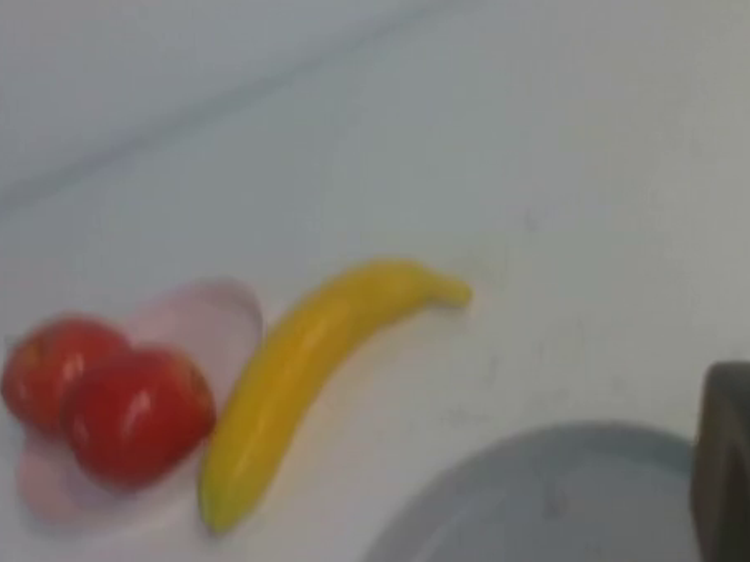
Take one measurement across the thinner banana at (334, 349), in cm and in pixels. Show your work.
Actual size ≈ 16.2 cm
Edge pixels: (200, 478), (423, 264)
Apparent size = √((423 − 200)² + (478 − 264)²) = 309 px
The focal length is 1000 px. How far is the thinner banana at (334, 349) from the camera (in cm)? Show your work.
Depth = focal length × actual size ÷ apparent size = 1000 × 16.2 ÷ 309 = 52.4 cm
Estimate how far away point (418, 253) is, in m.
0.601
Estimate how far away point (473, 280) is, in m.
0.556
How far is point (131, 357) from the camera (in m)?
0.548
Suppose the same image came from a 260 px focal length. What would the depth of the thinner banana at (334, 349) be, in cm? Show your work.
Depth = focal length × actual size ÷ apparent size = 260 × 16.2 ÷ 309 = 13.6 cm
